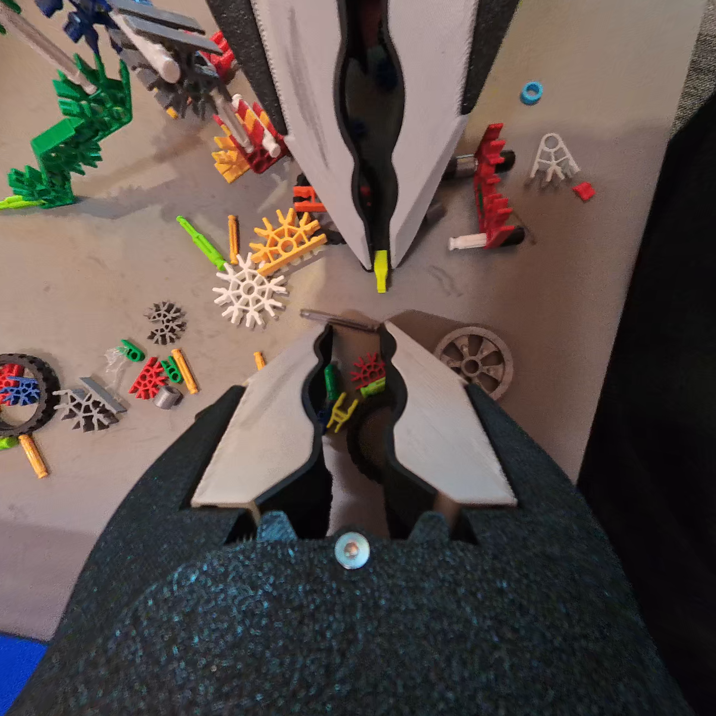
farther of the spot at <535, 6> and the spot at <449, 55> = The spot at <535, 6>.
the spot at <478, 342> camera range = 14.9 centimeters.
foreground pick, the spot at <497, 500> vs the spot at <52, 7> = The spot at <497, 500>.
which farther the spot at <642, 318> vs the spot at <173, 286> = The spot at <173, 286>.
